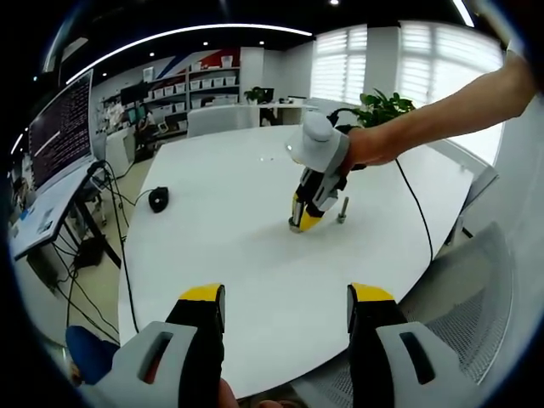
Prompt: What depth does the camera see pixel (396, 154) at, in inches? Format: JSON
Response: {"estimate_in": 8.7}

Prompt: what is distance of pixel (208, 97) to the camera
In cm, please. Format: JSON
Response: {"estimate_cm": 370.2}

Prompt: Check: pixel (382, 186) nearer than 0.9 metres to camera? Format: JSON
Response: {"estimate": true}

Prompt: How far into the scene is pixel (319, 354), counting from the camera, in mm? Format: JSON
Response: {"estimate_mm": 171}

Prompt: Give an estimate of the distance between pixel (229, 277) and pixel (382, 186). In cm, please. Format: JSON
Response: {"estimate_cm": 52.9}

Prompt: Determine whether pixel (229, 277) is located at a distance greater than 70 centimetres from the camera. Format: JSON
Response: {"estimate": false}

